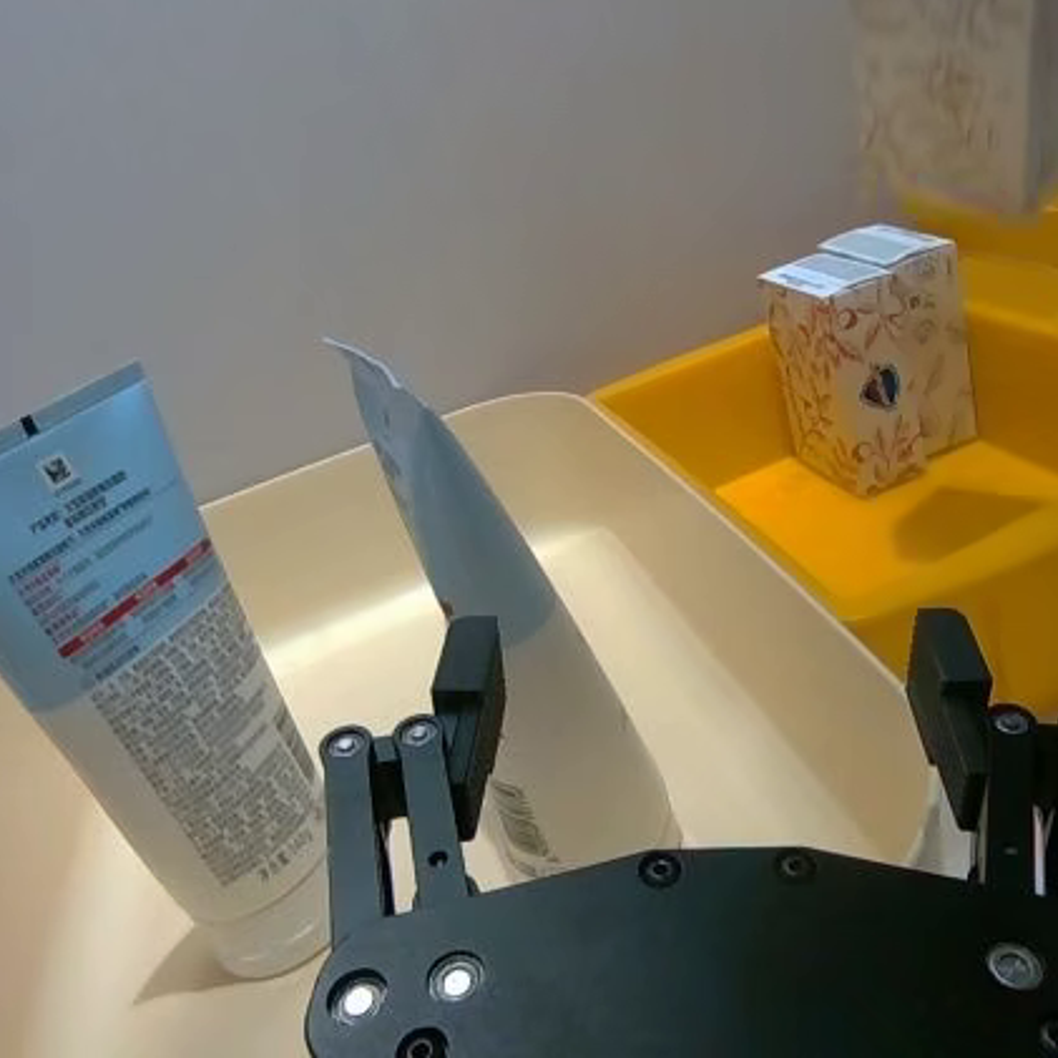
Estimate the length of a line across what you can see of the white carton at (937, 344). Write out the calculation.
True size ~ 10.1 cm
Edge pixels: (876, 223), (974, 416)
Size in pixels = sqrt((974 - 876)**2 + (416 - 223)**2) = 216 px
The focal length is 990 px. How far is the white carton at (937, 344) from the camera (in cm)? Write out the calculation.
Depth = focal length * true size / size in pixels = 990 * 10.1 / 216 = 46.3 cm
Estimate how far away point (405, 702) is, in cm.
40.7
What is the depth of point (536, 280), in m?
0.468
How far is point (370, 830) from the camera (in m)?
0.143
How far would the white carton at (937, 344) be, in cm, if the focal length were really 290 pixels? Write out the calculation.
Depth = focal length * true size / size in pixels = 290 * 10.1 / 216 = 13.6 cm
